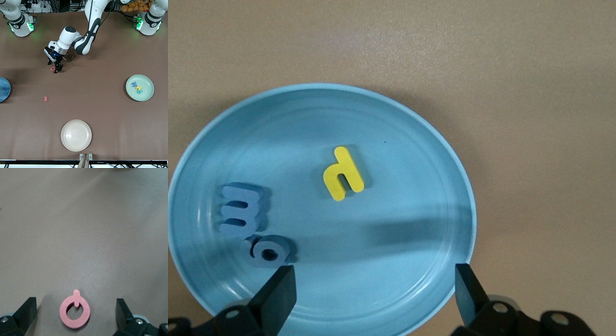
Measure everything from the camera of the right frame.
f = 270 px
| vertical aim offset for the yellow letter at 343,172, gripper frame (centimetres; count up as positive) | 5.5 |
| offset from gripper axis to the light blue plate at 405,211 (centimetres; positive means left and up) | -2.0, 2.5 |
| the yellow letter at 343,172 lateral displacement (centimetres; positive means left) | 2.2 |
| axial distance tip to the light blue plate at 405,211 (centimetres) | 3.8 |
